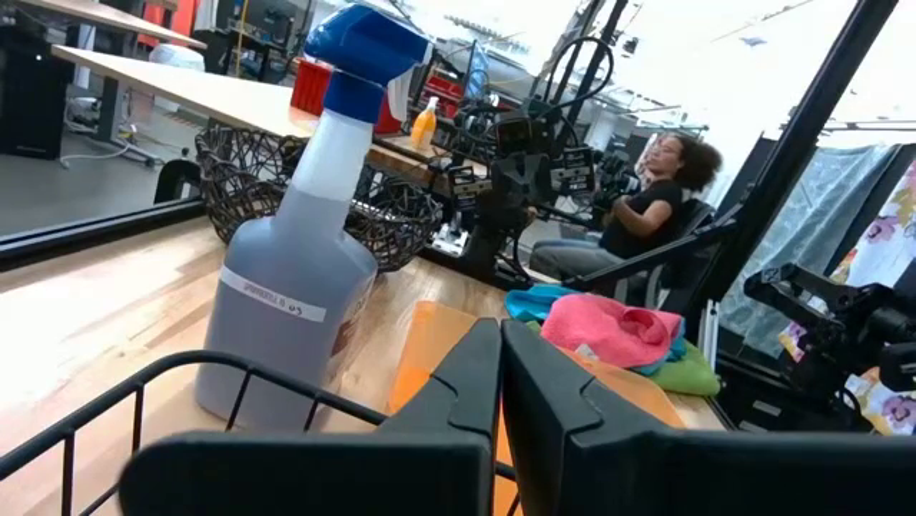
From the end effector fingertips to the spray bottle near [296, 274] it is 19.6 cm.
